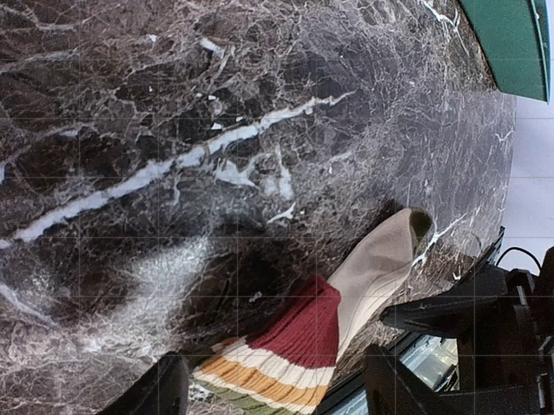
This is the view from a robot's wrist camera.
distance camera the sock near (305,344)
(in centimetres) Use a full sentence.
The sock near (305,344) appears at a camera distance of 12.8 cm.

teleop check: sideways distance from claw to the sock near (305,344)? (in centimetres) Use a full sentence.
The left/right gap between the gripper fingers and the sock near (305,344) measures 1.5 cm to the right.

